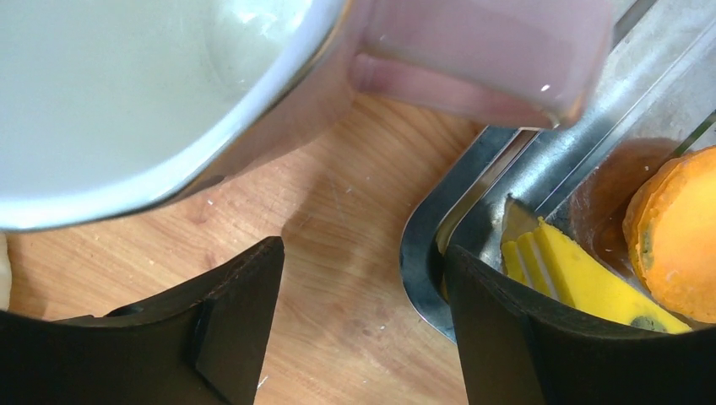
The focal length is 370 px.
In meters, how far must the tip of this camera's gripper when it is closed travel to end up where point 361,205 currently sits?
0.02

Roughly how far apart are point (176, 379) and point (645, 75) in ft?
0.57

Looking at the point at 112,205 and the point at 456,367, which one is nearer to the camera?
the point at 112,205

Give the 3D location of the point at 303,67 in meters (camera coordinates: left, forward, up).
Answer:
(0.006, 0.036, 0.014)

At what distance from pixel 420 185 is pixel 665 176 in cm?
8.2

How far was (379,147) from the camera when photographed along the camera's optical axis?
14.6 centimetres

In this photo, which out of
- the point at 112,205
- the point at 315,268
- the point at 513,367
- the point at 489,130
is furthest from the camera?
the point at 315,268

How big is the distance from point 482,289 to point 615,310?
4.2 cm

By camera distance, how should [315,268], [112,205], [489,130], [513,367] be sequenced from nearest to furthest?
[112,205] → [513,367] → [489,130] → [315,268]

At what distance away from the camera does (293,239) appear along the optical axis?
0.509ft

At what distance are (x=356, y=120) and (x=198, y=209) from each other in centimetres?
7.7

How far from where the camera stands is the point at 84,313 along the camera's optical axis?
0.550 ft

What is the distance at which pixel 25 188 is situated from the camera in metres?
0.04

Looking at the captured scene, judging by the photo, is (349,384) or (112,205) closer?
(112,205)

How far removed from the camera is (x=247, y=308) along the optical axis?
10.6cm

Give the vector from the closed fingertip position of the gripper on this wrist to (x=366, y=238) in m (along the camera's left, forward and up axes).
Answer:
(-0.002, 0.004, 0.005)

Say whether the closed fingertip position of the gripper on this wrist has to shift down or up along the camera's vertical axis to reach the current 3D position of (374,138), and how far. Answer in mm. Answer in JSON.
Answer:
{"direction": "up", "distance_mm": 45}

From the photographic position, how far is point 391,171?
0.15 meters

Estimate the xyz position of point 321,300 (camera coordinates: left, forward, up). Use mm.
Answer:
(19, 160, -41)

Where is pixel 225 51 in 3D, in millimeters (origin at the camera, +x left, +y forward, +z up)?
(53, 136, 58)

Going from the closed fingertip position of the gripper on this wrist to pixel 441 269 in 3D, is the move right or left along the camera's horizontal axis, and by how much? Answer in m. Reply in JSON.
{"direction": "right", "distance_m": 0.032}

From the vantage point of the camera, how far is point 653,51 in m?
0.13

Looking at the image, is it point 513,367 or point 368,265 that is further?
point 368,265

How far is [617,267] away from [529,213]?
0.04 metres

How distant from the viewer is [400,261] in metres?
0.15

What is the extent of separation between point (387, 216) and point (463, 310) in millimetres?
50

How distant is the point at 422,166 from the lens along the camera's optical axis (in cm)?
14.6
